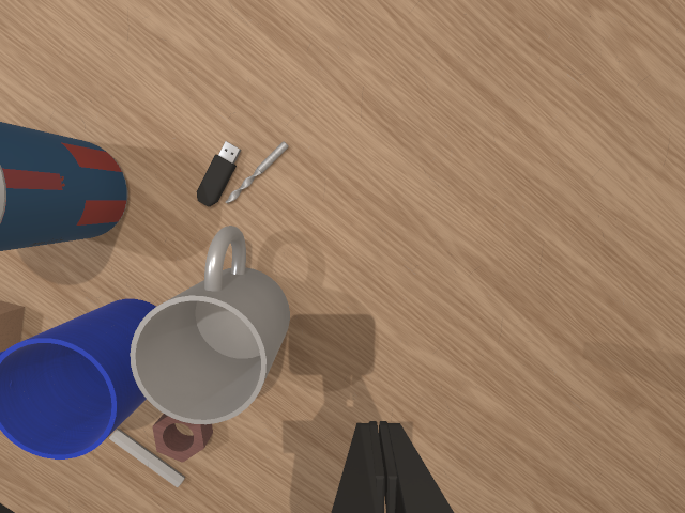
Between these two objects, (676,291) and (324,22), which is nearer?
(324,22)

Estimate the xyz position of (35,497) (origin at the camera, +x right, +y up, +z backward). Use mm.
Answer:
(-271, -214, -325)

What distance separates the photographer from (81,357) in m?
0.292

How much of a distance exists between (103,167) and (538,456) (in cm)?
41.2

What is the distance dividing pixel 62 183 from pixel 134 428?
214mm

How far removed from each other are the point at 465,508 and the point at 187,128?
39.0 centimetres

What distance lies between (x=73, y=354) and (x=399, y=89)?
31.9 centimetres

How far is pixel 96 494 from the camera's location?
0.324 m

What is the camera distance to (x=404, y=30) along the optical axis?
264 mm

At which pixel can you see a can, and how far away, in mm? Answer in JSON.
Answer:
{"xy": [56, 188], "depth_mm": 211}

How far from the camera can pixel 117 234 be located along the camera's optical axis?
28.9cm

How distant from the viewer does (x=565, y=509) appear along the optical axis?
0.321 metres

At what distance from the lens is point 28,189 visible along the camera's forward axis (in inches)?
7.58

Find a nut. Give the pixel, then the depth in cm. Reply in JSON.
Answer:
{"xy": [179, 440], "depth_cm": 30.6}

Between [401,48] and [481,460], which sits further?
[481,460]

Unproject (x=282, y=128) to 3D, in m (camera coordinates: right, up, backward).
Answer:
(-0.045, 0.096, -0.275)

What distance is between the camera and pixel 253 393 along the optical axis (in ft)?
0.698

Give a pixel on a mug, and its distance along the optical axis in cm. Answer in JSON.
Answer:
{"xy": [210, 342], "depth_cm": 29.7}

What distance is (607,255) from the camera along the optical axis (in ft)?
0.941

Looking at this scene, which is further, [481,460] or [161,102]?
[481,460]

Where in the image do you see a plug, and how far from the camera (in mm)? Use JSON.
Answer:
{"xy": [217, 175], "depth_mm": 271}
